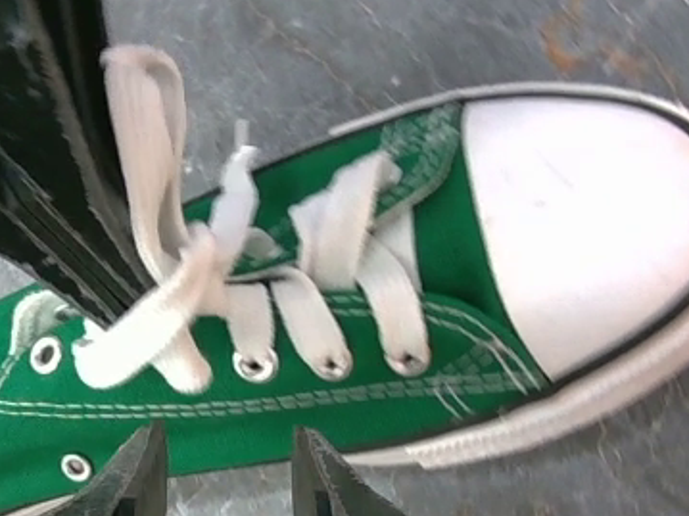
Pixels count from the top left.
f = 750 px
If a robot told to pick up whichever of the white toe cap at (597,198) or the green canvas sneaker is on the right grabbed the wrong one, which did it grab?
the green canvas sneaker
Sweeping the white toe cap at (597,198) closer to the green canvas sneaker: fingers go on which side of the white toe cap at (597,198), right or left, in the camera view?
right
In standard image coordinates, where y grows downward, which of the white toe cap at (597,198) or the green canvas sneaker has the larger y value?
the green canvas sneaker
With y measured upward from the image's bottom edge, is the y of the white toe cap at (597,198) less than the y of the green canvas sneaker?
no
